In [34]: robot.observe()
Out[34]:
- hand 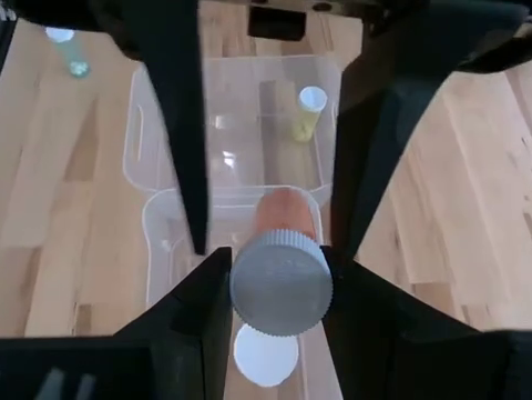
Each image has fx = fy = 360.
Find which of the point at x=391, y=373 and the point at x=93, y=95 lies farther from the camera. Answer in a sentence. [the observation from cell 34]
The point at x=93, y=95 is more distant.
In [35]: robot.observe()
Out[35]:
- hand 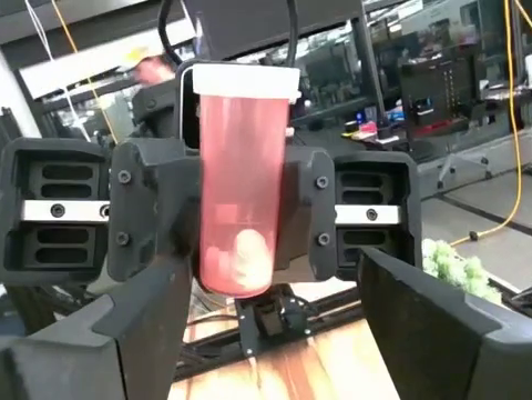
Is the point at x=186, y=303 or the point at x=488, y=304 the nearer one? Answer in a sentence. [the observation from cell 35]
The point at x=488, y=304 is closest.
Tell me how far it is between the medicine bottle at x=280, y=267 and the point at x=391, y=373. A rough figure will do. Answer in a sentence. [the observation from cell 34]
I get 34 mm.
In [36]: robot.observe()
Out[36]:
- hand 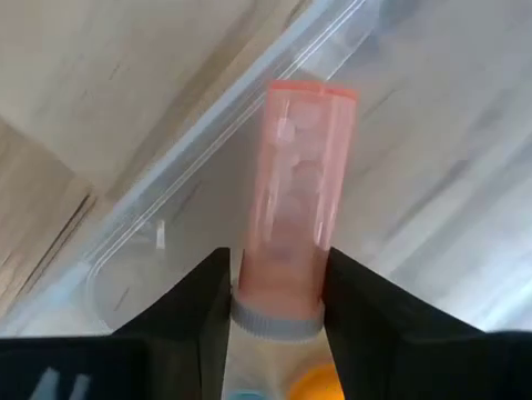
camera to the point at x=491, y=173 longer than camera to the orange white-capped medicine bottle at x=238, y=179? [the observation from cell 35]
yep
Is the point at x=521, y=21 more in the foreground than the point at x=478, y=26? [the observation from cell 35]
yep
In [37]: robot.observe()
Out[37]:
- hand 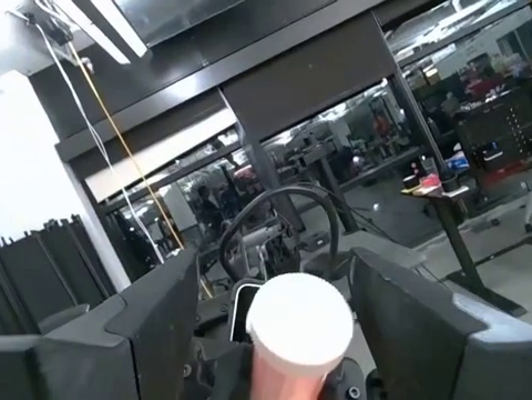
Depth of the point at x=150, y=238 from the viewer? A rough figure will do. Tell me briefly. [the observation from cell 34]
Looks like 343 mm.
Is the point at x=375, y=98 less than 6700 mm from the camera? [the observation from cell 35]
yep
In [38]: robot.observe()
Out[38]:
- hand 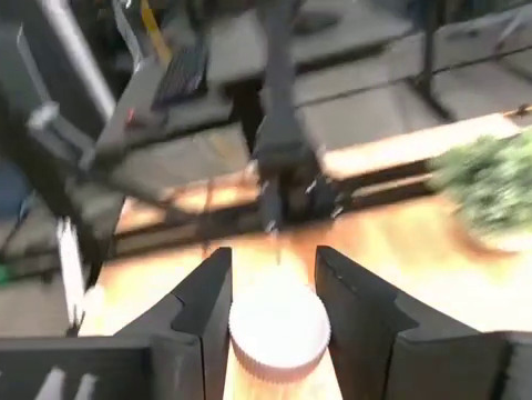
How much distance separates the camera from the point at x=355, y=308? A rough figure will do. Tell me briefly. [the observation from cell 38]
Around 75 mm.
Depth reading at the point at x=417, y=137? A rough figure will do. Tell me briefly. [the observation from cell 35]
Close to 2180 mm.
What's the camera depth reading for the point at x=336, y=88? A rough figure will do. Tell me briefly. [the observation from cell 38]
2885 mm or so.
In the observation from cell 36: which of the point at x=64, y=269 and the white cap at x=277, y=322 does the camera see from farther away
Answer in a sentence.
The point at x=64, y=269 is the farther one.
